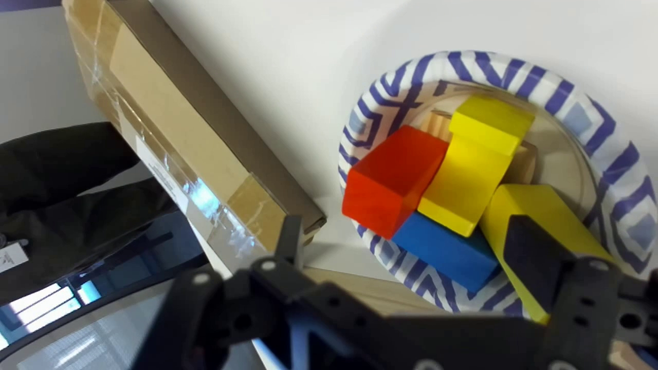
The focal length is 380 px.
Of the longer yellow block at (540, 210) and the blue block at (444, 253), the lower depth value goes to the longer yellow block.
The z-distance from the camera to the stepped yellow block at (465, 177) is 193 mm.
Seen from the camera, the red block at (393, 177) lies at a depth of 176 mm.
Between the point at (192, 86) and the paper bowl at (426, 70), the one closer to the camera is the paper bowl at (426, 70).
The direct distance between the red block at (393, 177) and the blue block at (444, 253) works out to 59 mm.
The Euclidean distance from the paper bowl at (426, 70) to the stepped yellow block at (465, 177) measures 60 mm.
